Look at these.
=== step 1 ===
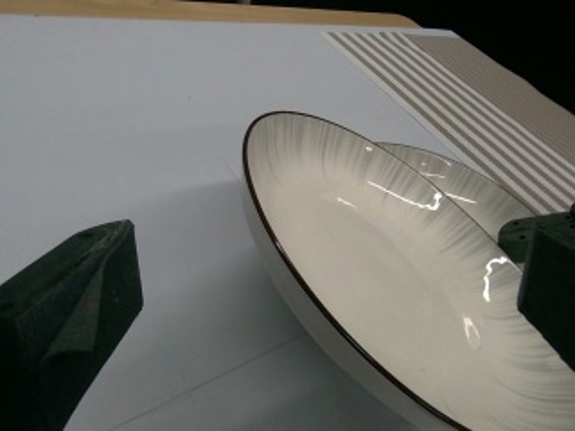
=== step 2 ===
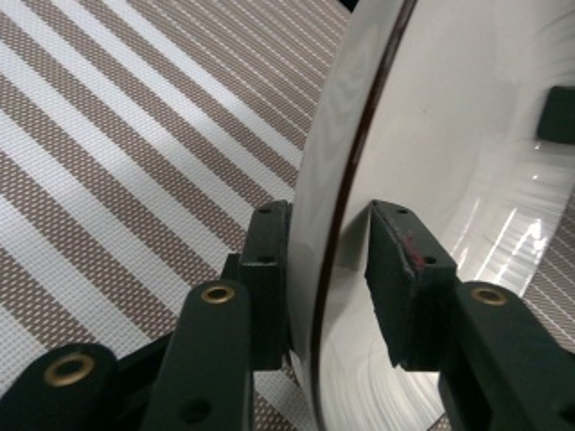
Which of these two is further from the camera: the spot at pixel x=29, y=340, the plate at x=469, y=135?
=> plate at x=469, y=135
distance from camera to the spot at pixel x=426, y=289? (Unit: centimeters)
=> 7.3
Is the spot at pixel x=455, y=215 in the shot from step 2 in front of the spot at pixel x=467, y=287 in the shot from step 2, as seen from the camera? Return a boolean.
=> False
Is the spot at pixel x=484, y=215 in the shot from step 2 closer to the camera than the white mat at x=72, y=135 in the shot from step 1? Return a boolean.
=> True
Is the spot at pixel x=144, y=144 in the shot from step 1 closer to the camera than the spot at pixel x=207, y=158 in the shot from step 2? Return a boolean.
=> False
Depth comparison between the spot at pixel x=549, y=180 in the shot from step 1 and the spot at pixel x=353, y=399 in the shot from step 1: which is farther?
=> spot at pixel x=549, y=180 in the shot from step 1
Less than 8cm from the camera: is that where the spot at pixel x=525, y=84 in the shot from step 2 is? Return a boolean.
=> False
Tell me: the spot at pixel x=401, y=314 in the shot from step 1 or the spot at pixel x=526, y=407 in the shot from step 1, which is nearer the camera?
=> spot at pixel x=526, y=407 in the shot from step 1
